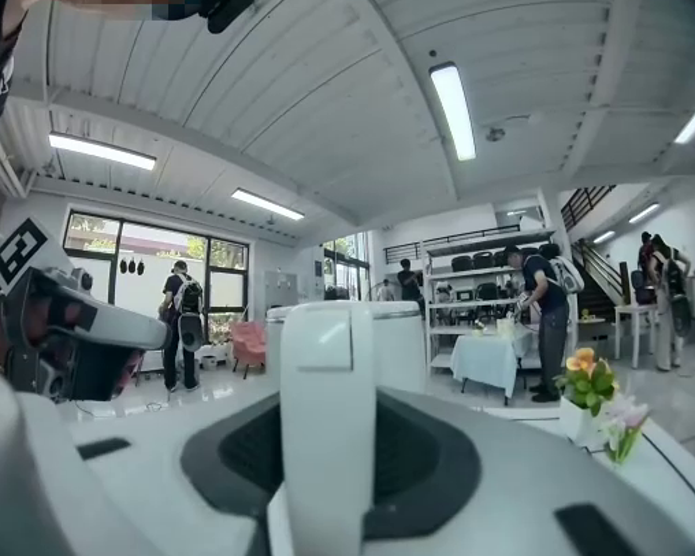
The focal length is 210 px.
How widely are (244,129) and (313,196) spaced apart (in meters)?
1.508

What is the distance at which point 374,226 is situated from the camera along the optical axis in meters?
4.040

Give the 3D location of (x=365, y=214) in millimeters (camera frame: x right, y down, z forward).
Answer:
(371, -1264, 4015)

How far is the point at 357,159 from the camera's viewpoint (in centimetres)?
242.5

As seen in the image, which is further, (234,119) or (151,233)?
(151,233)

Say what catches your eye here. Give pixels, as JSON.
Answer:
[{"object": "handle", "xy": [326, 444]}]

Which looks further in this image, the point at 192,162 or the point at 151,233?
the point at 151,233

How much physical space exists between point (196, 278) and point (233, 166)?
2525 mm

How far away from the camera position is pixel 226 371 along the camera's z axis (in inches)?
119.80

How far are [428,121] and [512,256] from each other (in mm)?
1903

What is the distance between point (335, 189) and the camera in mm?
3099

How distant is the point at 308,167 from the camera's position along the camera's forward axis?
2521 millimetres

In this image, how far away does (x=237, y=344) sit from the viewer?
307.5 centimetres

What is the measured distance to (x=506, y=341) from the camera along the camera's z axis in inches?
61.86

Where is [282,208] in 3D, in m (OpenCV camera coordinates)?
(-0.932, -1.009, 2.835)

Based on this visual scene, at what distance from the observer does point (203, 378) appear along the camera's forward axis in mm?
2587

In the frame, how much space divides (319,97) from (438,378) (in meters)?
3.459

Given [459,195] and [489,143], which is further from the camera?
[459,195]
